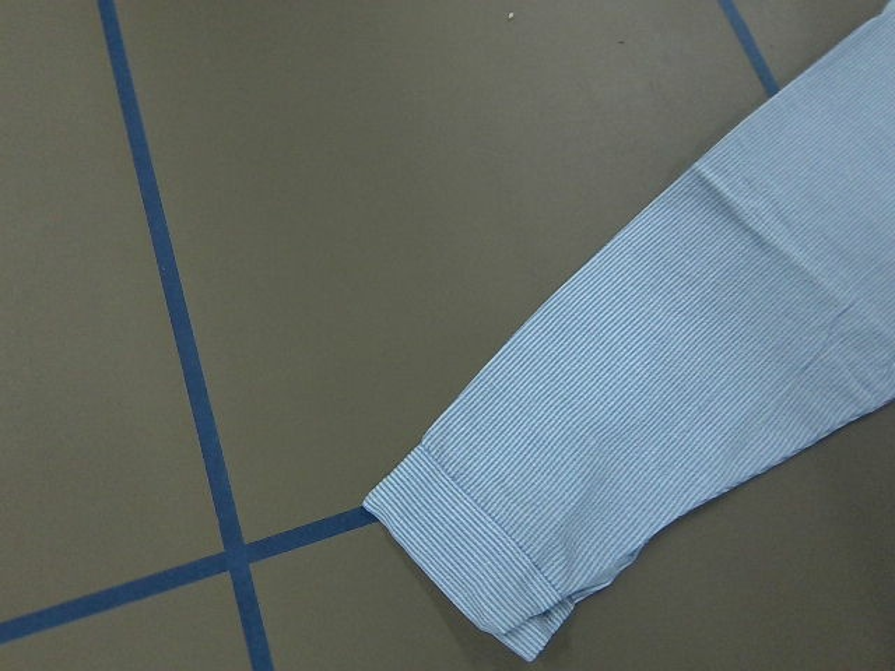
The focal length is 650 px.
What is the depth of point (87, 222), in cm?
37.2
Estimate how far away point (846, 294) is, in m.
0.394
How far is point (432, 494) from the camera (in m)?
0.342
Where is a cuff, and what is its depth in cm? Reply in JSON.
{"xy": [477, 565], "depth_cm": 33.0}
